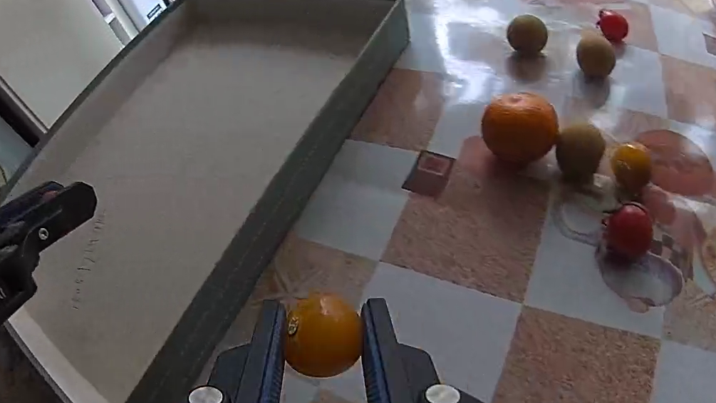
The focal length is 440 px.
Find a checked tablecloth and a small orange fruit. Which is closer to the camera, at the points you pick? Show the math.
Checked tablecloth: at (581, 359), depth ~ 14.5 cm
Small orange fruit: at (323, 334), depth ~ 11.0 cm
Comparison: 11.0 < 14.5
Answer: small orange fruit
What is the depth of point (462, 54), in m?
0.26
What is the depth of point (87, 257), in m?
0.24
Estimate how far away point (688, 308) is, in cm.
13.6
